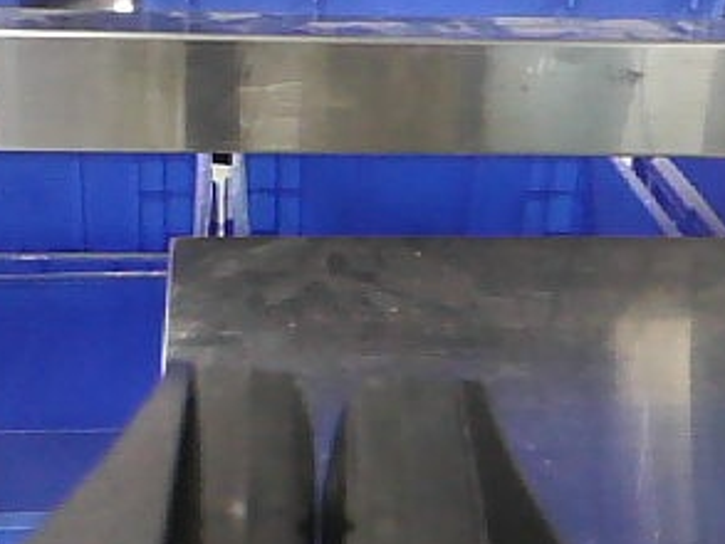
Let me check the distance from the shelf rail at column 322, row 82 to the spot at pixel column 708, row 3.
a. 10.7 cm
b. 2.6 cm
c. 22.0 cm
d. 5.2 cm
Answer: c.
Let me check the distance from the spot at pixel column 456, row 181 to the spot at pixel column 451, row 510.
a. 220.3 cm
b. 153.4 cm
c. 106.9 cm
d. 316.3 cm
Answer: c.
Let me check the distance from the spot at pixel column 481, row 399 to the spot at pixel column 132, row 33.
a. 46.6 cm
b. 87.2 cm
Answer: a.
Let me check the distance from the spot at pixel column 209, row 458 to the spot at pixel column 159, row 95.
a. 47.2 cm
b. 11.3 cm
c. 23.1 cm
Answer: a.
